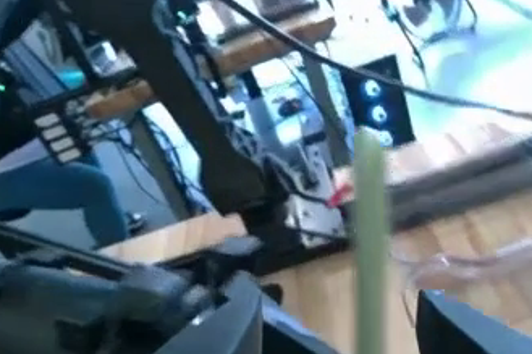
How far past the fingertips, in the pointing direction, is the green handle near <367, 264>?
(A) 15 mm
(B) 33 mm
B
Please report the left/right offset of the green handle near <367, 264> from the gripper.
Right 8 mm
